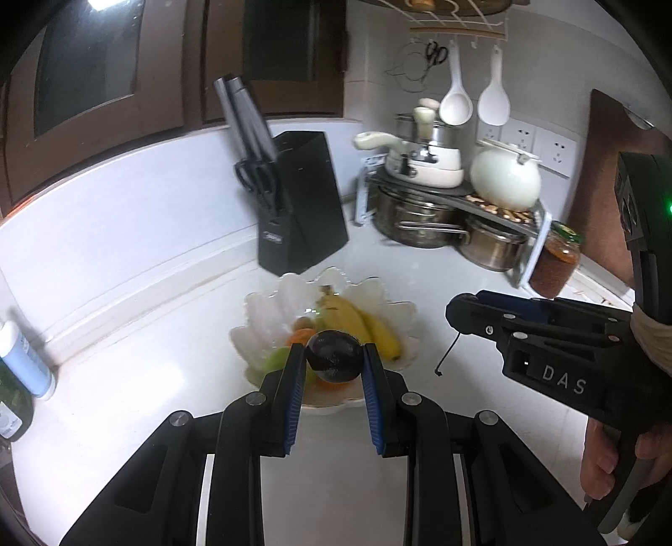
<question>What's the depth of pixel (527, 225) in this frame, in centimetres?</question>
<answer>36.7 cm</answer>
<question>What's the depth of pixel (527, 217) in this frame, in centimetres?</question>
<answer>38.8 cm</answer>
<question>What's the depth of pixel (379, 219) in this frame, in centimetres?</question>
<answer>56.1 cm</answer>
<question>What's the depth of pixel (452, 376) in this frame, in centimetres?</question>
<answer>27.6 cm</answer>
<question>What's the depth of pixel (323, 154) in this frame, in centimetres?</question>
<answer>35.3 cm</answer>
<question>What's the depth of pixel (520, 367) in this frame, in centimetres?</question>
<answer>7.5 cm</answer>
